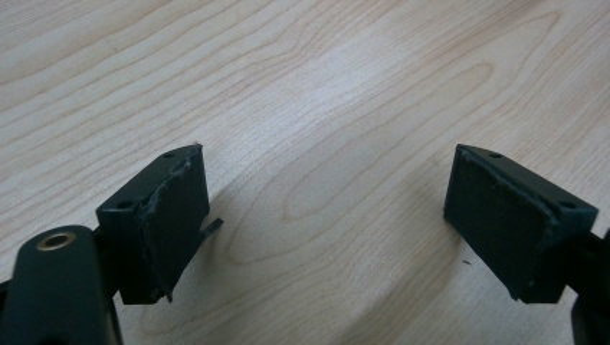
**Need to know if point (603, 140) is further from the camera than point (439, 28). Write 1 for yes and 0 for no.**
0

**How far away from the viewer does point (43, 168) sit? I need it in inches. Number only.**
4.2

**Which is nearest the camera out of point (554, 296) and point (380, 230)?**
point (554, 296)

**Find the distance between point (380, 230) and point (19, 35). I need it in inches. Number only.**
6.6

**Check which of point (387, 316) and point (19, 35) is farther from the camera.**
point (19, 35)

**How far would I have to move to get from point (603, 140) to point (439, 28) in a straight line? I need it in inches. Number only.**
3.0

